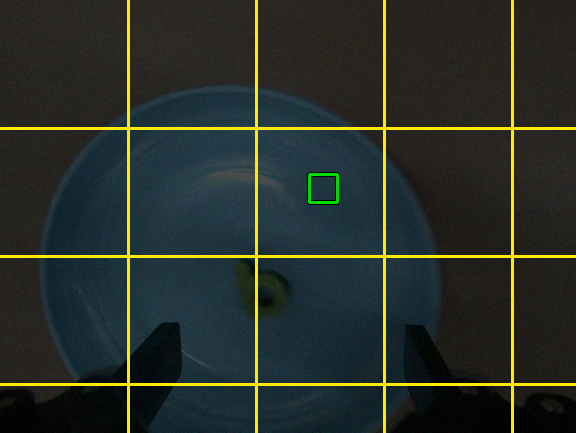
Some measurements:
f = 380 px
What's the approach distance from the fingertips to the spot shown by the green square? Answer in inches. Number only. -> 1.2
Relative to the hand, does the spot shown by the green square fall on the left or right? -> right
